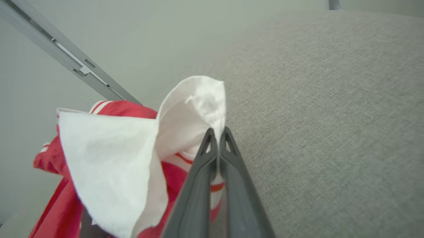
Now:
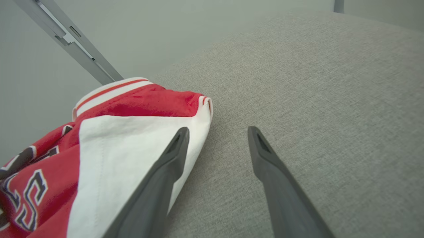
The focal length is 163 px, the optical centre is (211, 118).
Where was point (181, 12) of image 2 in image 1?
[180, 32]
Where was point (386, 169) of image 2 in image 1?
[363, 152]
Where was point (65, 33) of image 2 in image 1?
[81, 66]
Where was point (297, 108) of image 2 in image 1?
[281, 106]
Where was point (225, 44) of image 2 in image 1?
[219, 56]
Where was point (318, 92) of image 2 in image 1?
[300, 89]
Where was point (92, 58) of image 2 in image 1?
[107, 85]
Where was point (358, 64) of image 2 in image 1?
[338, 57]
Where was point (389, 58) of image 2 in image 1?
[367, 47]
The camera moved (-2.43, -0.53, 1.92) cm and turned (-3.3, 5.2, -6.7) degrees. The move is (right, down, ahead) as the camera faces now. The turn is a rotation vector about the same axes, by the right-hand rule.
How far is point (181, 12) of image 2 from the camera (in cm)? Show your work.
In image 1: (180, 32)
Lens distortion: small
Corrected for the turn = (180, 32) rotated by (3.3, -5.2, 6.7) degrees = (175, 14)
Disparity in x = 175 − 181 = -6 px, too small to triangulate
Depth ≈ 53.5 cm
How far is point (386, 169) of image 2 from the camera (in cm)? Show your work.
In image 1: (363, 152)
Lens distortion: too large to triangulate
Depth ≈ 10.8 cm
